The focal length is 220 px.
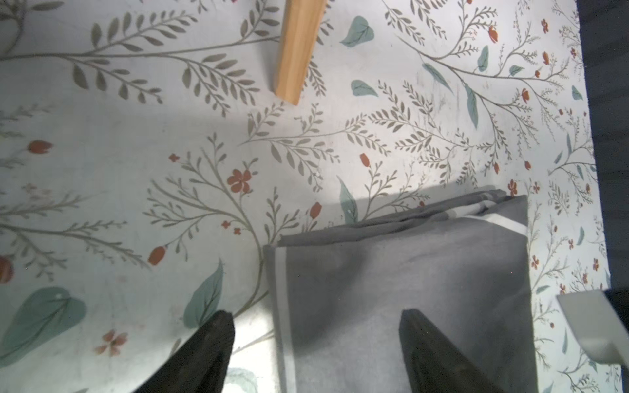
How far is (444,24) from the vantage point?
0.197m

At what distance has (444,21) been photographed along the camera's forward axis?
0.197 meters

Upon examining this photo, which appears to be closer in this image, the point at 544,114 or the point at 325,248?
the point at 325,248

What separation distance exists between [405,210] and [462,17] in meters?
0.188

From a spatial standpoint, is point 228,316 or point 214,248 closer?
point 228,316

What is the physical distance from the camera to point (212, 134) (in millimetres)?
117

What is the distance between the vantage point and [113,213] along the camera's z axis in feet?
0.326

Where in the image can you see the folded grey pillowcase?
[408, 279]

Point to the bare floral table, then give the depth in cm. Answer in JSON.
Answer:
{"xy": [136, 118], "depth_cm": 10.5}

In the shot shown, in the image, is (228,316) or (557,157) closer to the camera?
(228,316)

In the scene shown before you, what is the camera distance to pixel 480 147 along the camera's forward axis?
0.676 ft

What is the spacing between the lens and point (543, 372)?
22.5 centimetres

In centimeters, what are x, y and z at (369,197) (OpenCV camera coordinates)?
(3.8, 0.1, 15.4)

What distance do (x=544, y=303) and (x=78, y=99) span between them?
40.4 centimetres

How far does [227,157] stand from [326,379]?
0.130 metres

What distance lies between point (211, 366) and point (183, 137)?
0.315 ft

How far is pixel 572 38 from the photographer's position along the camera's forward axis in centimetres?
29.9

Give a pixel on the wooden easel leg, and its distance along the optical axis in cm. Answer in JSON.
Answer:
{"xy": [298, 50], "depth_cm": 10.5}

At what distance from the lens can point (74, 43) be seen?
3.85 inches

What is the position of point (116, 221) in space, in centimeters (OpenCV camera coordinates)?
(-9.0, 1.1, 10.0)
